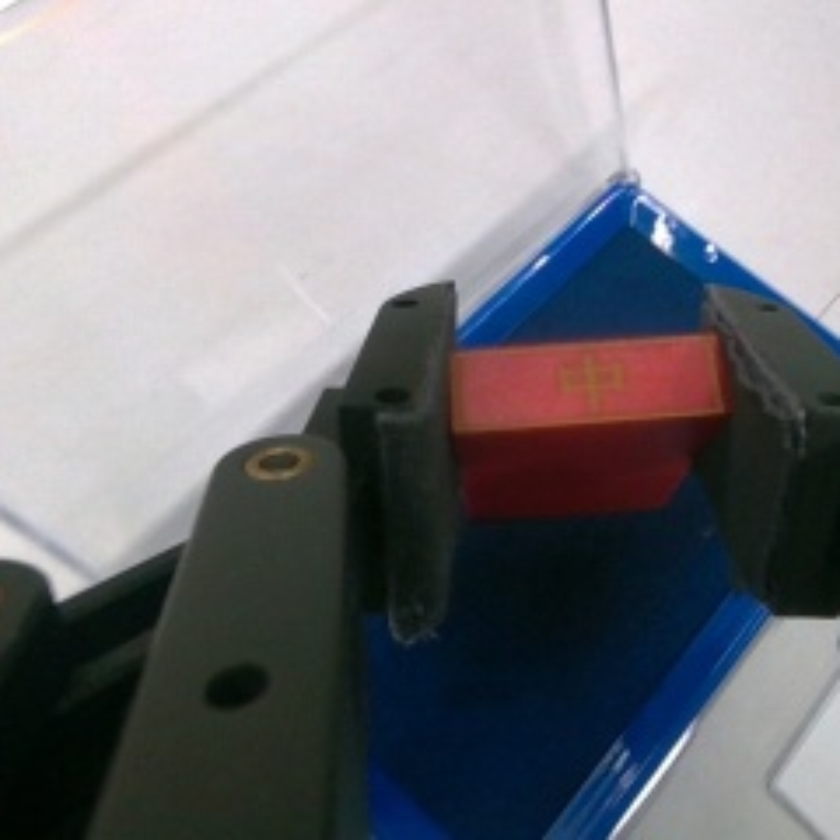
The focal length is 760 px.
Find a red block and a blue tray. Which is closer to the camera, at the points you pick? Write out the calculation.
Red block: at (589, 418), depth: about 9.7 cm
Blue tray: at (533, 708), depth: about 13.1 cm
Compare the depths: 9.7 < 13.1
Closer to the camera: red block
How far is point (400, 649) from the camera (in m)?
0.13
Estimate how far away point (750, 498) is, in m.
0.09
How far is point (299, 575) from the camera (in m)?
0.06
